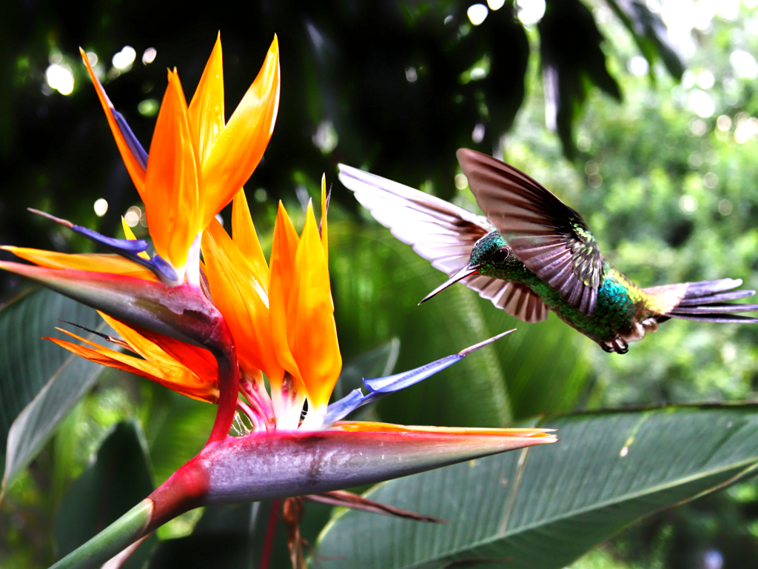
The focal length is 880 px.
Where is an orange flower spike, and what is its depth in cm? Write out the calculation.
Location: (313, 322)
Endpoints: (309, 204), (319, 427)
Size in the image = √((319 - 309)² + (427 - 204)²) = 223 px
True size ≈ 9.9 cm
Distance from the camera = focal length · true size / size in the image = 880 · 9.9 / 223 = 39.1 cm
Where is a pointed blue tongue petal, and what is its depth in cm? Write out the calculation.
Location: (399, 381)
Endpoints: (326, 416), (514, 330)
Size in the image = √((514 - 326)² + (416 - 330)²) = 207 px
True size ≈ 8.7 cm
Distance from the camera = focal length · true size / size in the image = 880 · 8.7 / 207 = 37.0 cm
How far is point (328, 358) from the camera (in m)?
0.395
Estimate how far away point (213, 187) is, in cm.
38.4
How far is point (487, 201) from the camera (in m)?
0.373
